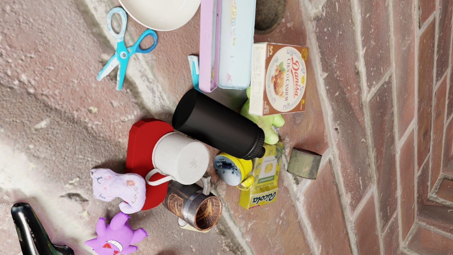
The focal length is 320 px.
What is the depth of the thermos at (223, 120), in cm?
66.5
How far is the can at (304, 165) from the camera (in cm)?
96.9
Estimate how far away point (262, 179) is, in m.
0.855
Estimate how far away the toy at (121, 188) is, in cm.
56.0
